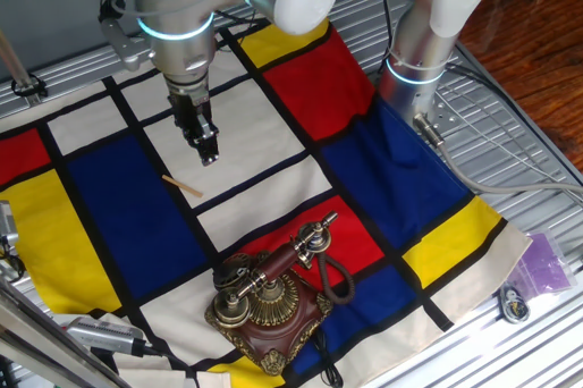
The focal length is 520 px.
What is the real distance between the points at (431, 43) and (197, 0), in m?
0.513
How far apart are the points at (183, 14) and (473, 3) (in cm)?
54.8
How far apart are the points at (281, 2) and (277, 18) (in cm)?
2.3
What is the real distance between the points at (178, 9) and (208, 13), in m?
0.053
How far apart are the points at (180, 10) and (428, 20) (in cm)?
49.5
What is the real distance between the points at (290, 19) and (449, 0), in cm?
38.2
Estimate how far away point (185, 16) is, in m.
0.659
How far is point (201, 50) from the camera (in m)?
0.722
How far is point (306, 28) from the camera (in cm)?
66.6
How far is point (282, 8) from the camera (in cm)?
62.6
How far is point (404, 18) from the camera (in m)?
1.000
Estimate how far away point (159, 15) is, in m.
0.651
